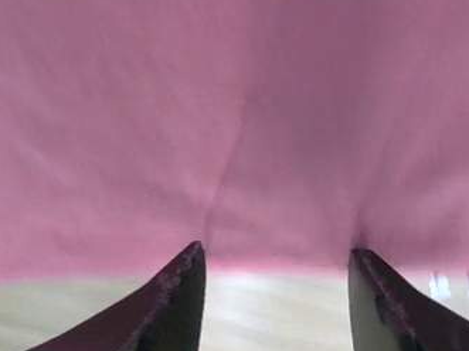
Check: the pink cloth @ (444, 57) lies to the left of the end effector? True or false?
False.

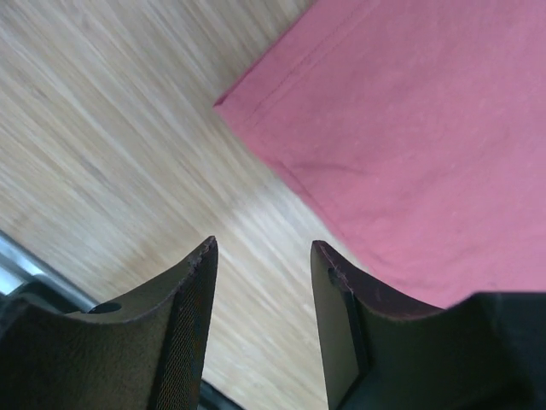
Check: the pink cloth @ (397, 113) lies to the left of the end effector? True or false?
False.

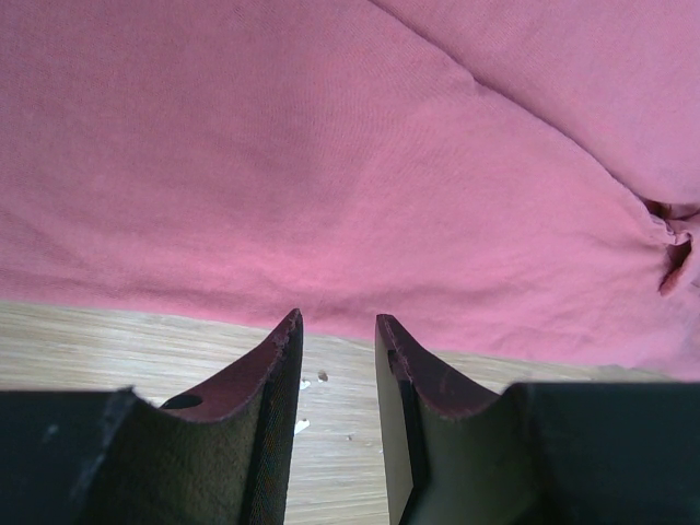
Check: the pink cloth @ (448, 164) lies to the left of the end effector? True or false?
False.

